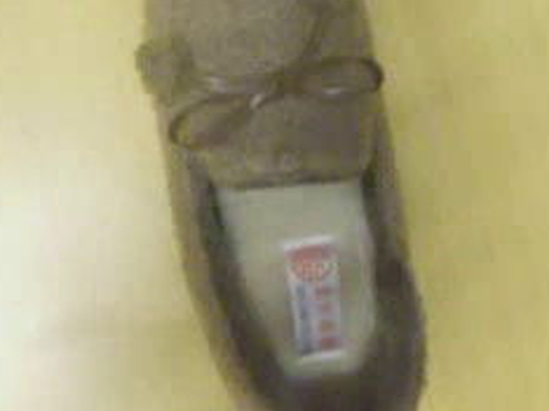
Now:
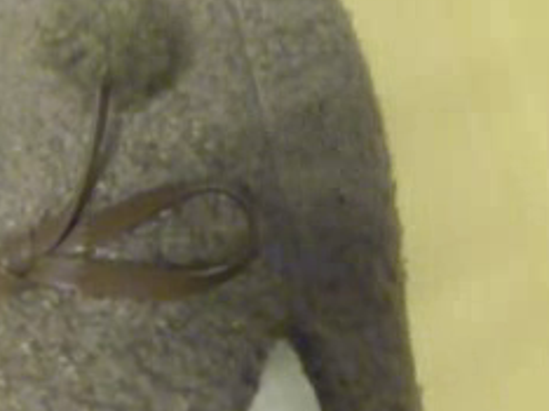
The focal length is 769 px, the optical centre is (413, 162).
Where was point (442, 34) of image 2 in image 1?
out of view
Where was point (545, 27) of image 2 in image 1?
out of view
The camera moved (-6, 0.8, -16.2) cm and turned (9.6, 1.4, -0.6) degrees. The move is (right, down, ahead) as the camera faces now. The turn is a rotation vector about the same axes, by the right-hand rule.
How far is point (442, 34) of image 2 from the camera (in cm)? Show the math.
In image 1: out of view, so can't triangulate
Depth by eye ≈ 52.3 cm
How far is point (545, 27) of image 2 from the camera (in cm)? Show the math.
In image 1: out of view, so can't triangulate
Depth by eye ≈ 56.0 cm
